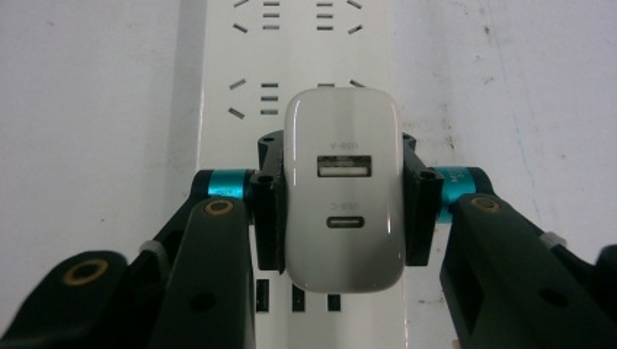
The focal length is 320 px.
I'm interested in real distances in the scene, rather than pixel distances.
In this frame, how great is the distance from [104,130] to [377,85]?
0.463 feet

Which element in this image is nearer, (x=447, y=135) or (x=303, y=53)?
(x=303, y=53)

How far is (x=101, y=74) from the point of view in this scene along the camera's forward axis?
6.72 inches

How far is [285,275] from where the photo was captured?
0.412 feet

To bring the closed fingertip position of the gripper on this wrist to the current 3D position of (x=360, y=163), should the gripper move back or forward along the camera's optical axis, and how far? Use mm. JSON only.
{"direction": "back", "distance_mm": 23}

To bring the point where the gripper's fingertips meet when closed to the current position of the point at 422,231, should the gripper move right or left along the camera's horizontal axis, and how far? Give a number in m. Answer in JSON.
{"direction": "right", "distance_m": 0.023}

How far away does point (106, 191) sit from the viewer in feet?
0.522

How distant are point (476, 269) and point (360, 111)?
0.051m

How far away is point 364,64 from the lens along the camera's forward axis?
5.65 inches

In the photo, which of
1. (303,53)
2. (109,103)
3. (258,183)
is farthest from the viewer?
(109,103)

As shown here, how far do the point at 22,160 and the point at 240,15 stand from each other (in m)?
0.134

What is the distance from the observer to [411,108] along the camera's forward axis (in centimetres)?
17.2

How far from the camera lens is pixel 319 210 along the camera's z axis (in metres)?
0.089

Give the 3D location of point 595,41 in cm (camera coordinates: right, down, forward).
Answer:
(16.7, -7.7, 18.3)

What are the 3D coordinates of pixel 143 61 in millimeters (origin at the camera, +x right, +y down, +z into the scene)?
(-91, -62, 173)

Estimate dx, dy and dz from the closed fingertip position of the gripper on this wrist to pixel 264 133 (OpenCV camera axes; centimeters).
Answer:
(-2.8, -2.4, 2.4)

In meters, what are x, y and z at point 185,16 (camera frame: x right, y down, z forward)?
(-0.070, -0.090, 0.179)

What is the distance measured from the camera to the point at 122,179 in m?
0.160

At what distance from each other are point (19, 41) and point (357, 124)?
199mm

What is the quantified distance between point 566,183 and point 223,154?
0.177 metres

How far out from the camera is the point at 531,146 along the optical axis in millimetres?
170

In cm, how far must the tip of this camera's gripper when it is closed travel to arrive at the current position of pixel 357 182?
2.4

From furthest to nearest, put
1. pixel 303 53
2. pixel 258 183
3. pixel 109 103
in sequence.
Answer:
pixel 109 103
pixel 303 53
pixel 258 183

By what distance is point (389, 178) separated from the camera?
8.9cm

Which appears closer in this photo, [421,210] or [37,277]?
[421,210]

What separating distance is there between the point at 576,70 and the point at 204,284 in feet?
0.743

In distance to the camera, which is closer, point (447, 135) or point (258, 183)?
point (258, 183)
